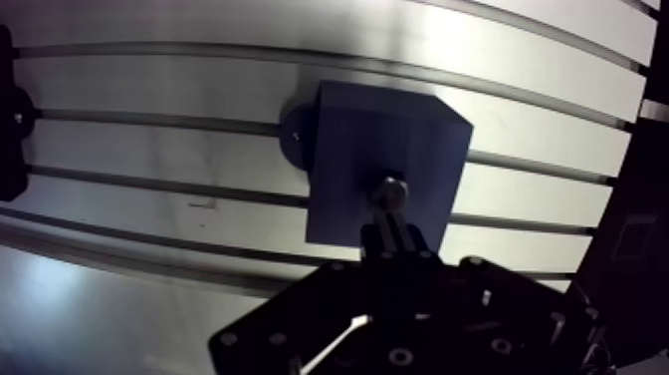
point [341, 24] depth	21.7 centimetres
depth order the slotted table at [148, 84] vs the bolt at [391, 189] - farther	the slotted table
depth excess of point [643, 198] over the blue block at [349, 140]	116.3 centimetres
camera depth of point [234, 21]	21.5 centimetres
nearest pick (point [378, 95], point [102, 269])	point [378, 95]
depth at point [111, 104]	23.7 centimetres
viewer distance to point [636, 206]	135.6 centimetres
